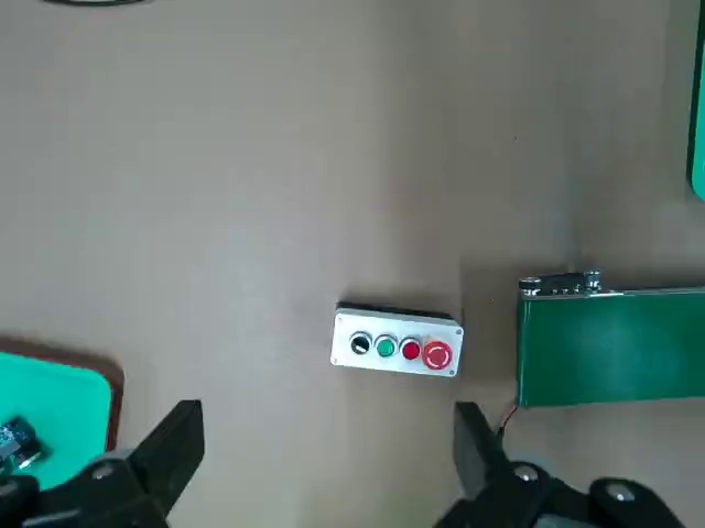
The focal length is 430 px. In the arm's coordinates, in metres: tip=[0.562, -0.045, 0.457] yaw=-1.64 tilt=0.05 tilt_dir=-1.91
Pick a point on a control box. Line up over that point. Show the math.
Control box: at (397, 340)
Spot straight below the gripper: (339, 260)
Error right in the image ≈ 0.075 m
Error up in the image ≈ -0.098 m
Image right, in the arm's axes = (cos(yaw), sin(yaw)) = (cos(-1.64), sin(-1.64)) = (-0.069, -0.998)
Image up, in the arm's axes = (-sin(yaw), cos(yaw)) = (0.998, -0.069)
Move = error right × image right + error up × image up = 0.075 × (-0.069, -0.998) + (-0.098) × (0.998, -0.069) = (-0.103, -0.068) m
Goal = tip + move = (0.562, -0.045) + (-0.103, -0.068) = (0.459, -0.113) m
Distance to move = √((-0.103)² + (-0.068)²) = 0.123 m
Lined up to begin with (within 0.02 m)? 0.123 ≥ 0.02, so no
